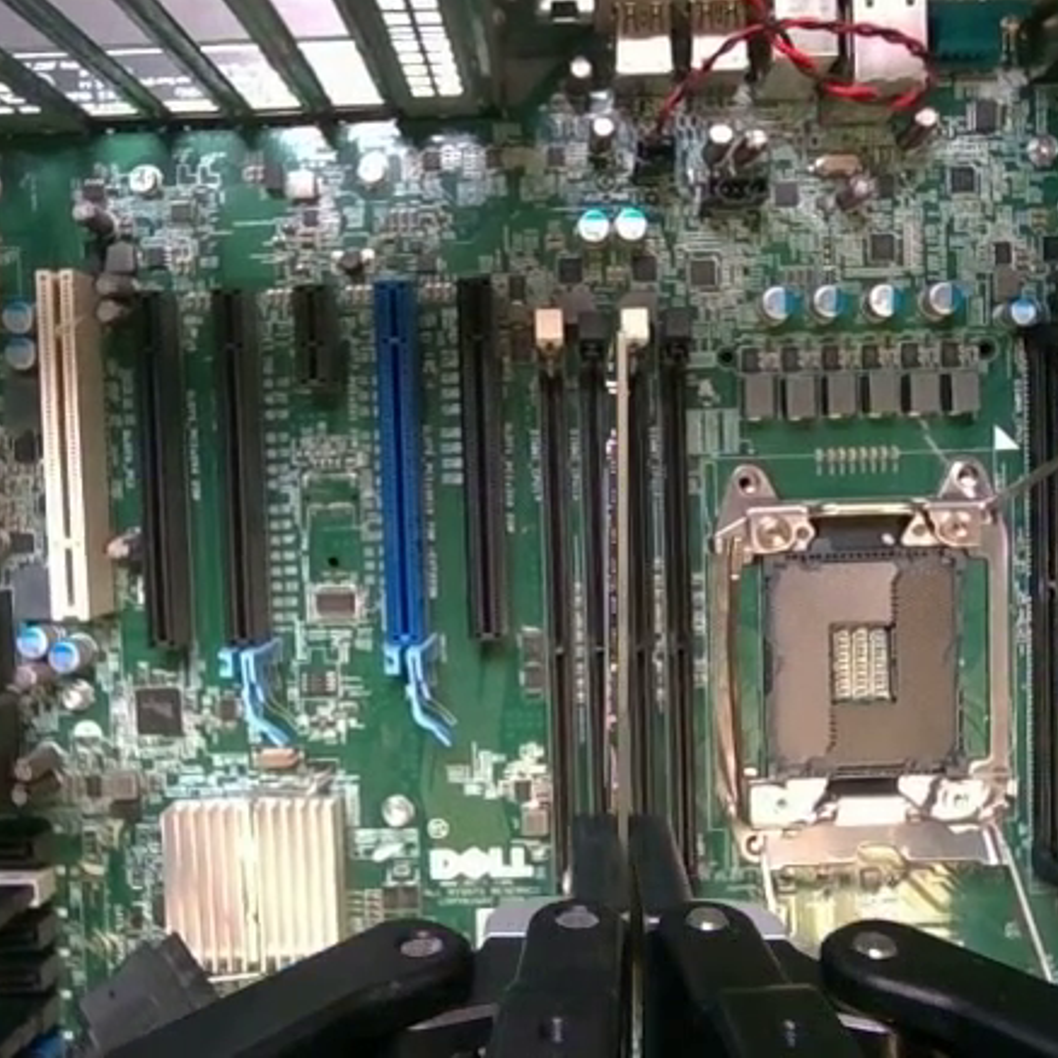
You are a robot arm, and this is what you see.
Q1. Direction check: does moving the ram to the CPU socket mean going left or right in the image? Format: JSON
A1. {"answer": "right"}

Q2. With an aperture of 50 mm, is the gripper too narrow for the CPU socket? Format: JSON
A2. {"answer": true}

